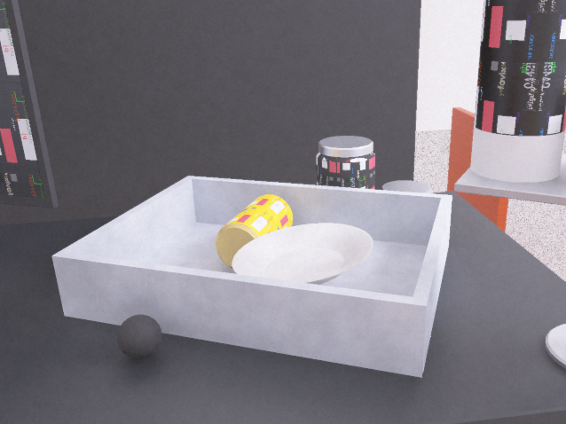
> Tell me the distance from the viewpoint to the ball at 139,336. (in cm) Answer in JSON.
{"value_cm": 53.4}
> Is point 386,322 located more distant from the camera compared to the can at 253,225? Answer in JSON.
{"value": false}
> Taking point 139,250 as the reference, how far behind it is point 312,150 in depth in cm? Answer in JSON.
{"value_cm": 44.6}
> The plate at 304,253 vs point 221,205: is the first one farther from the camera? Answer in JSON.
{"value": false}
> What depth does the camera see point 360,214 at in cm? Answer in JSON.
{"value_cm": 78.3}
